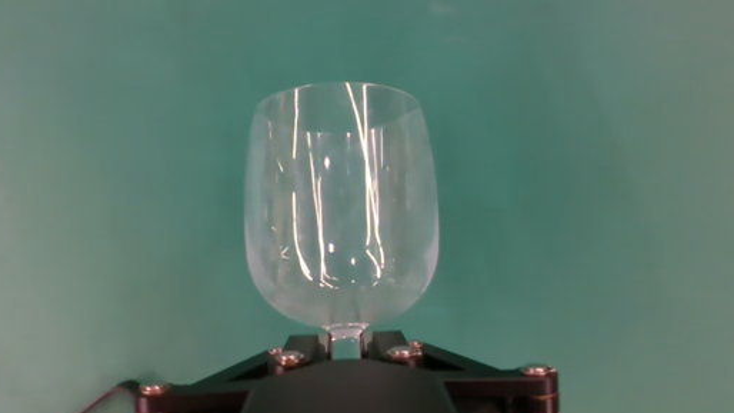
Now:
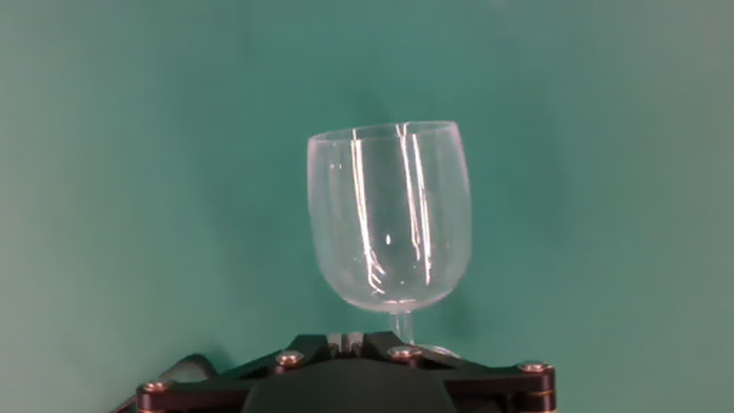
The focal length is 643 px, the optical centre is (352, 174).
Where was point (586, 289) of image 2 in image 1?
[600, 329]
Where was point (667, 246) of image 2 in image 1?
[698, 277]
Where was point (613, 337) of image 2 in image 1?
[637, 390]
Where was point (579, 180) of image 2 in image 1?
[584, 199]
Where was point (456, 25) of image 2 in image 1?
[433, 26]
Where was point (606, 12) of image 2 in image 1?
[606, 4]
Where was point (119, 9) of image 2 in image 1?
[70, 24]
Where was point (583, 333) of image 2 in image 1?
[599, 384]
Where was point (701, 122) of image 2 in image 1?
[730, 127]
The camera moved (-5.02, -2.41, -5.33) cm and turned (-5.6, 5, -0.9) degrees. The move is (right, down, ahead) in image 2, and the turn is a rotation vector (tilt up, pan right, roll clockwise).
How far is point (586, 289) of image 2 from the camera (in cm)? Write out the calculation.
Same point in image 1: (600, 329)
Lens distortion: small
Without the rotation = (600, 329) rotated by (5.6, -5, 0.9) degrees = (532, 264)
Shift in x = 532 − 586 = -54 px
Pixels from centre = 532 − 352 = 180 px
Depth = (focal length × move right − pixels from centre × move ahead) / shift = (643 × (-5.02) − 180 × (-5.33)) / (-54) = (-3227.86 − (-959.4)) / (-54) = -2268.46 / (-54) = 42.0 cm
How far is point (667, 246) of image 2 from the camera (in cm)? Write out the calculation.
Same point in image 1: (698, 277)
Lens distortion: small
Without the rotation = (698, 277) rotated by (5.6, -5, 0.9) degrees = (624, 215)
Shift in x = 624 − 667 = -43 px
Pixels from centre = 624 − 352 = 272 px
Depth = (focal length × move right − pixels from centre × move ahead) / shift = (643 × (-5.02) − 272 × (-5.33)) / (-43) = (-3227.86 − (-1449.76)) / (-43) = -1778.1 / (-43) = 41.4 cm
